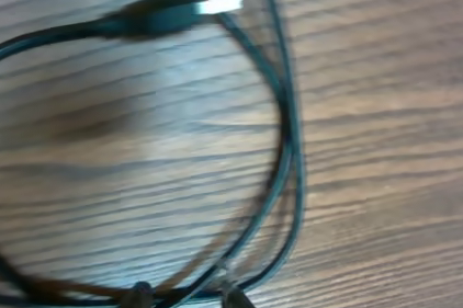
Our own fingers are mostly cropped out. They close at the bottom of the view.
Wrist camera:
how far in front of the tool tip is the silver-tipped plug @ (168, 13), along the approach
Approx. 8.0 centimeters.
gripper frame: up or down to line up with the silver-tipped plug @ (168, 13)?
Up.
